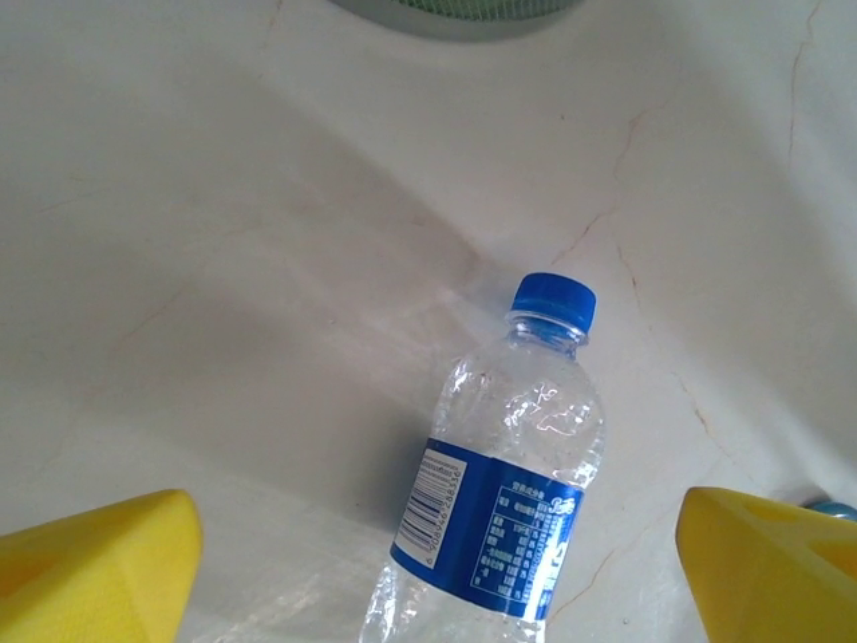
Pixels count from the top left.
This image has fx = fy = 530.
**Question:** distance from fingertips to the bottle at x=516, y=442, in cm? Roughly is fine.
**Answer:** 8 centimetres

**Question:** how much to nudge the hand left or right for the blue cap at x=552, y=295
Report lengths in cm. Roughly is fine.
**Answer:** right by 4 centimetres

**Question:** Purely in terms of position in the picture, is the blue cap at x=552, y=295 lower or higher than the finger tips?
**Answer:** higher

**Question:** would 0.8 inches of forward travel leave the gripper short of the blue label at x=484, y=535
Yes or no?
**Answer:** yes

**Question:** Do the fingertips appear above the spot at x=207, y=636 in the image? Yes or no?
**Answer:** yes

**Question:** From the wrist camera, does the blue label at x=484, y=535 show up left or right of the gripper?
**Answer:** right

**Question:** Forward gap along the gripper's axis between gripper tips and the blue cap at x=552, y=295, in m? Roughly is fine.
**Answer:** 0.11 metres

